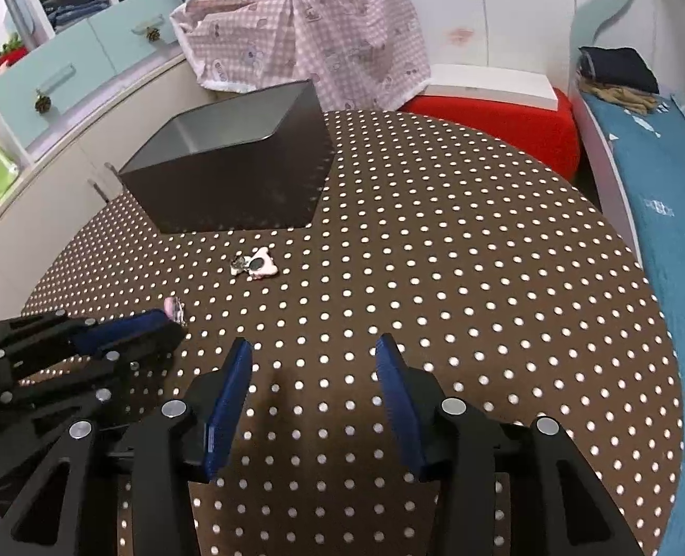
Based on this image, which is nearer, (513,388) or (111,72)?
(513,388)

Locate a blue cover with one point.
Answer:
[674,213]

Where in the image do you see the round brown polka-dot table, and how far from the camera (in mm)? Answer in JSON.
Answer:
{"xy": [474, 286], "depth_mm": 156}

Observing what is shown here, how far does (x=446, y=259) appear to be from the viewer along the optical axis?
0.559 feet

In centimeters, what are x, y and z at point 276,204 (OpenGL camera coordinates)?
(-4.1, 4.6, -19.7)

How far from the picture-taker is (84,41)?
0.520m

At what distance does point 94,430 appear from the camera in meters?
0.057

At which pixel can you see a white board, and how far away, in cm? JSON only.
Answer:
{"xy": [493, 83], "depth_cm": 96.5}

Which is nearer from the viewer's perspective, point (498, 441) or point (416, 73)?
point (498, 441)

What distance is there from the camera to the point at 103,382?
11.3cm

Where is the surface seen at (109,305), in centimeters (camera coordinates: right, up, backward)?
(-18.1, -2.3, -20.8)

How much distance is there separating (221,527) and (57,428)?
0.267ft

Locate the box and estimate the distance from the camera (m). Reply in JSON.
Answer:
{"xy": [231, 166], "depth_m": 0.176}

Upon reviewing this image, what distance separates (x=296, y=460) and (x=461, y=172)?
0.666ft

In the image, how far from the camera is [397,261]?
0.177 m

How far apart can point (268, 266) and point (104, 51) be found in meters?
1.021

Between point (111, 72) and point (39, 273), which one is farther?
point (111, 72)

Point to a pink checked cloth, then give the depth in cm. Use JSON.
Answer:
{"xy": [305, 29], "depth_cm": 61.4}

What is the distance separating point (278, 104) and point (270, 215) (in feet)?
0.329

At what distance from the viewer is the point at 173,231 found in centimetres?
24.2

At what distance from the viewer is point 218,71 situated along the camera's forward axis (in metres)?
0.798

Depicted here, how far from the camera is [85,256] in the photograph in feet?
0.866
